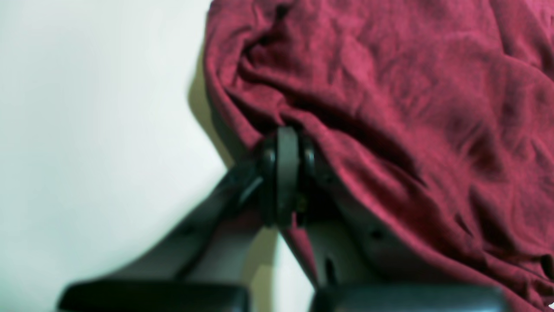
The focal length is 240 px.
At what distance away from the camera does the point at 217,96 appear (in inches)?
4.43

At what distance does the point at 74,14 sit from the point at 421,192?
0.196 m

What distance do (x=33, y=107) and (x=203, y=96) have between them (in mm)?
71

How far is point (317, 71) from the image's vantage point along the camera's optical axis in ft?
0.407

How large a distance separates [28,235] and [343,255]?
0.123 meters

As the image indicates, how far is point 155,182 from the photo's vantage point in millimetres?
105

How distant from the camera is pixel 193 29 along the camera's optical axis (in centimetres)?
12.0

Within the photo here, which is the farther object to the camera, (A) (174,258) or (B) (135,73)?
(B) (135,73)

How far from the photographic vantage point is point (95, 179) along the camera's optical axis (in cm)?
10.1

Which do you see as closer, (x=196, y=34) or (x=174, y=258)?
(x=174, y=258)

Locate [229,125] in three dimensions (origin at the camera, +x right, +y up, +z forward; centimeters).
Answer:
(-2.5, 1.6, 11.5)

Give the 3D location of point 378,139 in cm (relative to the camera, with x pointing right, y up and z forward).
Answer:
(5.3, 1.1, 12.9)

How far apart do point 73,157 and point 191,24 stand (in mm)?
83

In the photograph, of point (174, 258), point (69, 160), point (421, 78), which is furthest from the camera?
point (421, 78)

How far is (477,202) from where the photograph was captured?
5.84 inches

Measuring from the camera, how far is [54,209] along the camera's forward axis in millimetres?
96

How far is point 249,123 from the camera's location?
0.380 ft

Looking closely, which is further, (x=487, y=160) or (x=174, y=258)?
(x=487, y=160)

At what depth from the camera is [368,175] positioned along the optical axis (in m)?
0.128

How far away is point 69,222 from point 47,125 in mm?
43

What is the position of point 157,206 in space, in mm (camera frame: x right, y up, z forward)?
(-55, -21, 104)

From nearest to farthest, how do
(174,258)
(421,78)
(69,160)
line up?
1. (174,258)
2. (69,160)
3. (421,78)

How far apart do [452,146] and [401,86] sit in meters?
0.051
